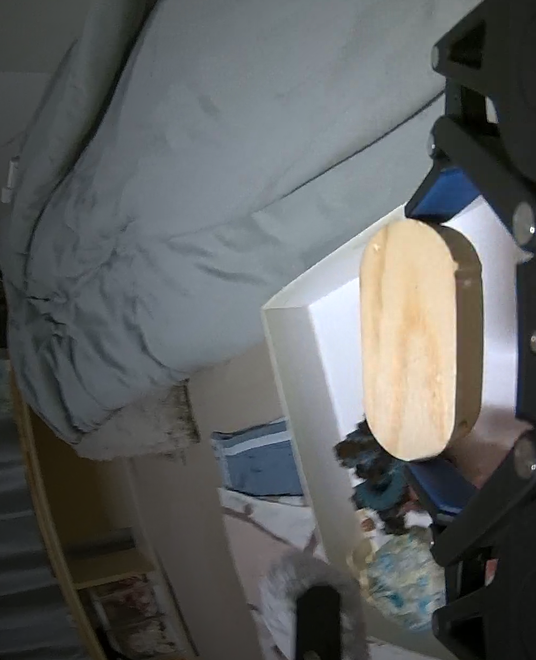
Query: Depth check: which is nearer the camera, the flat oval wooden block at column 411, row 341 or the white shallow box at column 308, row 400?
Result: the flat oval wooden block
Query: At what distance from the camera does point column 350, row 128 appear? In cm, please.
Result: around 20.2 cm
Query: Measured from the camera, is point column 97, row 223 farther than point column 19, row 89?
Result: nope
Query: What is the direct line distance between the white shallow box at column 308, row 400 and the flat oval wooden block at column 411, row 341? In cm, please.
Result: around 24.2 cm
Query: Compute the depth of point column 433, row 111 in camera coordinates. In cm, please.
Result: around 17.9 cm
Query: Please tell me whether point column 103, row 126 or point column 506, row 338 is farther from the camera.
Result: point column 103, row 126
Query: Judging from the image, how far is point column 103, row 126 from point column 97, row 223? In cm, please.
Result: around 14.6 cm
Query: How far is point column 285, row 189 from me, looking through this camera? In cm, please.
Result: around 26.6 cm
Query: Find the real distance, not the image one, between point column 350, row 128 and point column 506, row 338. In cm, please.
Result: around 15.6 cm
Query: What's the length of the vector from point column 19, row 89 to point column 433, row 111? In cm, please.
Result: around 81.1 cm
